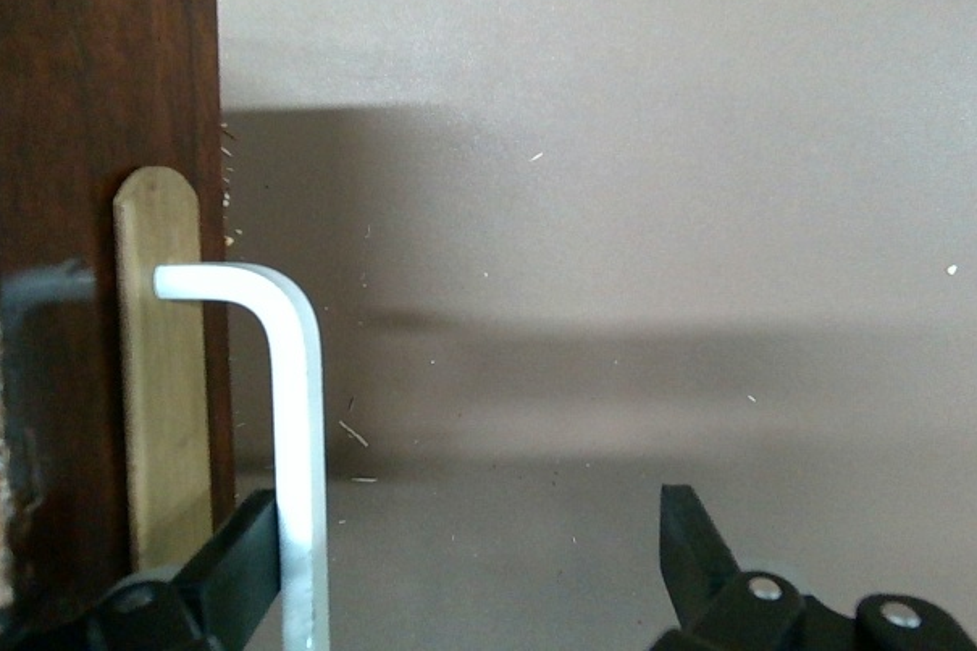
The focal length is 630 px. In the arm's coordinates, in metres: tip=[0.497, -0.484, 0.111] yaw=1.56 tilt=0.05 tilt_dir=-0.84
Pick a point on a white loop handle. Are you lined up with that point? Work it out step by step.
White loop handle: at (260, 288)
Spot straight below the gripper: (506, 374)
Error right in the picture: about -0.042 m
Error up in the picture: about 0.063 m
Picture right, in the arm's axes = (cos(yaw), sin(yaw)) = (cos(1.56), sin(1.56)) = (0.011, 1.000)
Picture up, in the arm's axes = (-sin(yaw), cos(yaw)) = (-1.000, 0.011)
Move = error right * picture right + error up * picture up = -0.042 * (0.011, 1.000) + 0.063 * (-1.000, 0.011) = (-0.063, -0.041) m
New position = tip + move = (0.497, -0.484) + (-0.063, -0.041) = (0.434, -0.525) m
Length of the move = sqrt((-0.063)^2 + (-0.041)^2) = 0.075 m
Lined up (within 0.02 m)? 0.075 >= 0.02, so no
